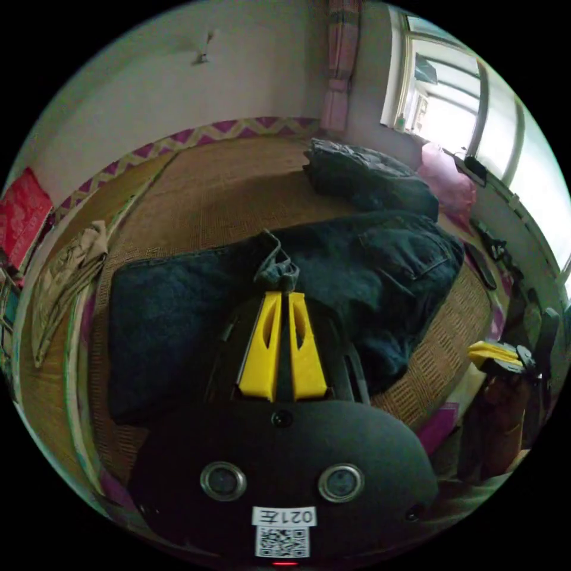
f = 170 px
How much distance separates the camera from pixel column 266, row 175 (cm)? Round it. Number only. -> 50
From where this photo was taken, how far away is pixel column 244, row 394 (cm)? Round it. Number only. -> 6
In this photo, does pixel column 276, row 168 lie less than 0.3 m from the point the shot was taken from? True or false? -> false
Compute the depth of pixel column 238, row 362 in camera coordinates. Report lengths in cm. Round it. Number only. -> 7
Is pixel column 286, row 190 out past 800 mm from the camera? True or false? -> false
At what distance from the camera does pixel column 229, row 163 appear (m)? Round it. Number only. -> 0.59
